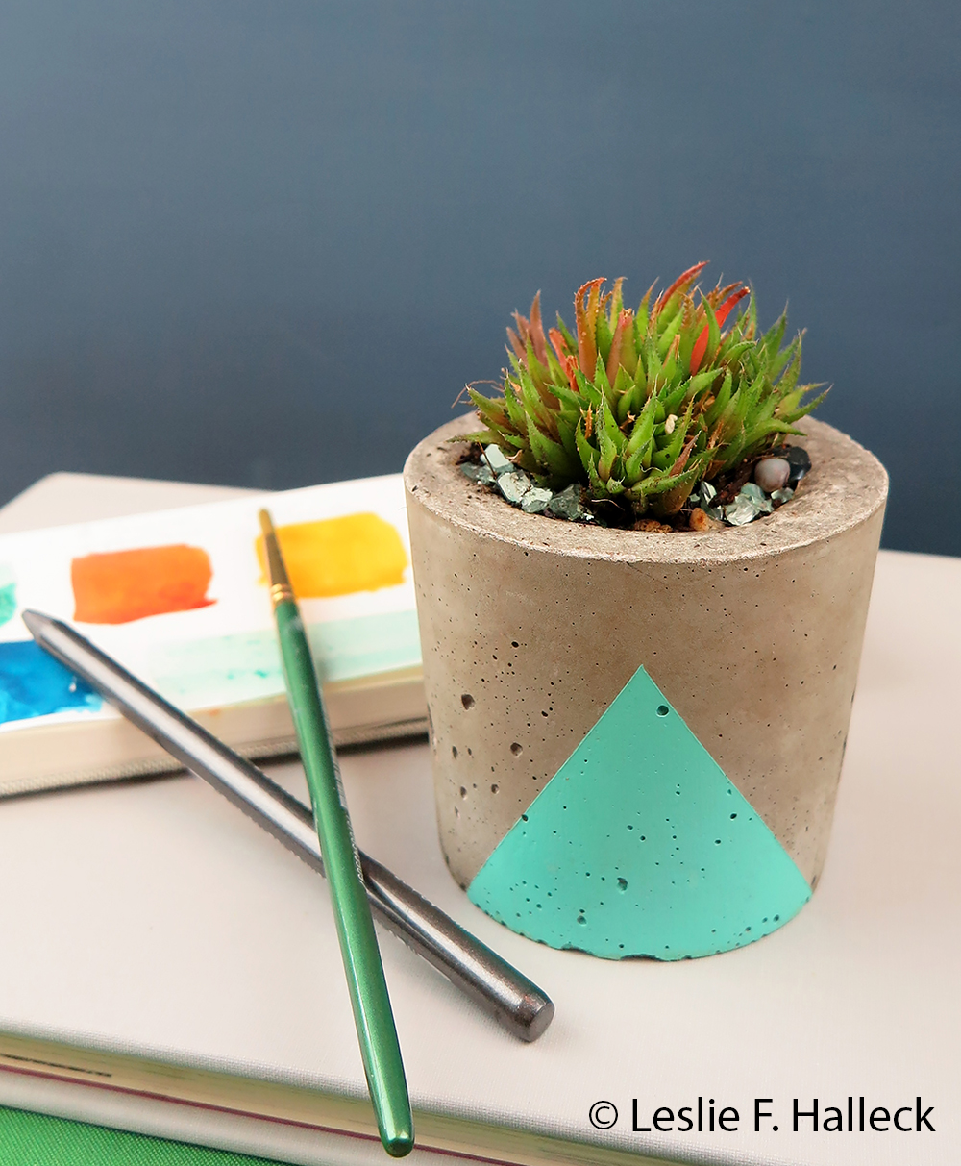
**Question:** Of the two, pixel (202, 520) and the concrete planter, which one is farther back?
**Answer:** Pixel (202, 520) is further away.

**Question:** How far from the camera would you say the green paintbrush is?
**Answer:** Close to 30.1 cm.

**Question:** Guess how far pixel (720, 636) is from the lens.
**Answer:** Roughly 28.5 cm from the viewpoint.

